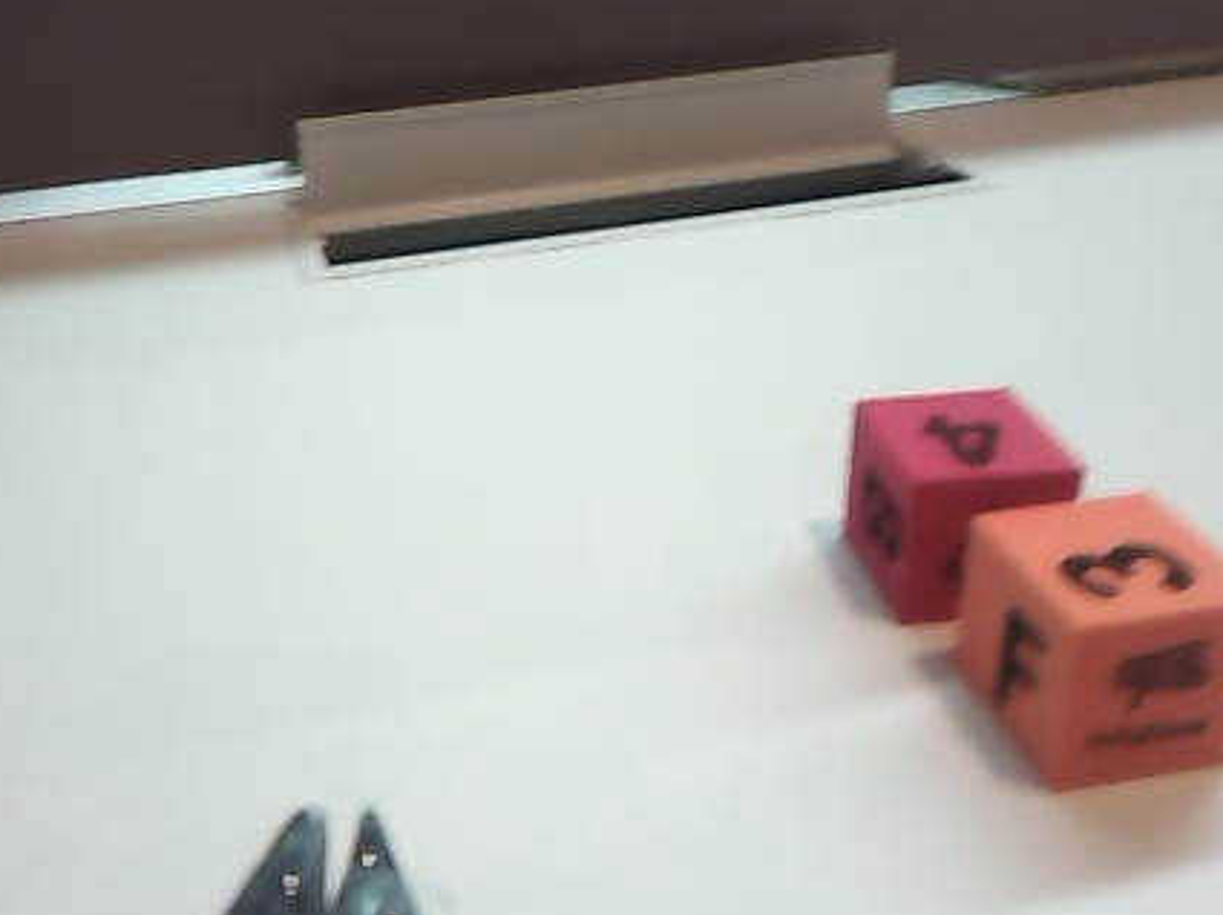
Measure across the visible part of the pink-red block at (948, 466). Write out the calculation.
True span ≈ 7.0 cm
Endpoints: (856, 557), (1019, 399)
Apparent span = √((1019 - 856)² + (557 - 399)²) = 227 px
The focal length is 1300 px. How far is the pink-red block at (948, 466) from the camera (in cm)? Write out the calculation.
Distance = focal length × true span / apparent span = 1300 × 7.0 / 227 = 40.1 cm
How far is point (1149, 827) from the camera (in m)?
0.316
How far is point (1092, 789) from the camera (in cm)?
32.8
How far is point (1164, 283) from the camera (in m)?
0.605
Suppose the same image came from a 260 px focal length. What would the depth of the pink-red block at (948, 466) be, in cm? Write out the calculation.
Distance = focal length × true span / apparent span = 260 × 7.0 / 227 = 8.0 cm
